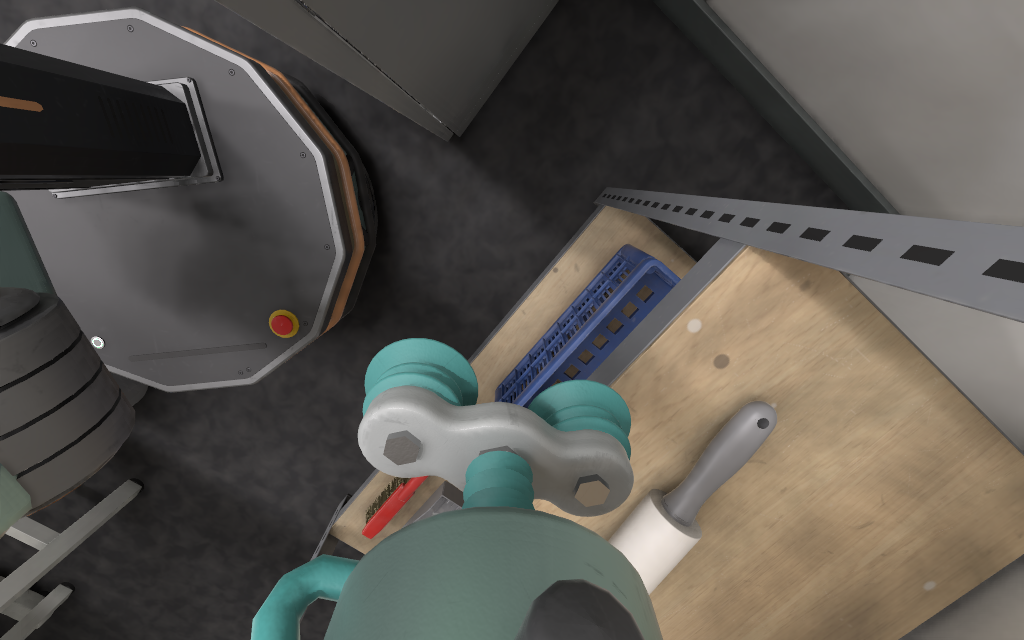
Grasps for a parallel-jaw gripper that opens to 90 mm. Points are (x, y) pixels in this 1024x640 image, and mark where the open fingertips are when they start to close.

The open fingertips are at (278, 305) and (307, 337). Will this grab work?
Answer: No

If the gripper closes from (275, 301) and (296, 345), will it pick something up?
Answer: Yes

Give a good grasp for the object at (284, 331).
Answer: [[271, 309], [295, 338]]

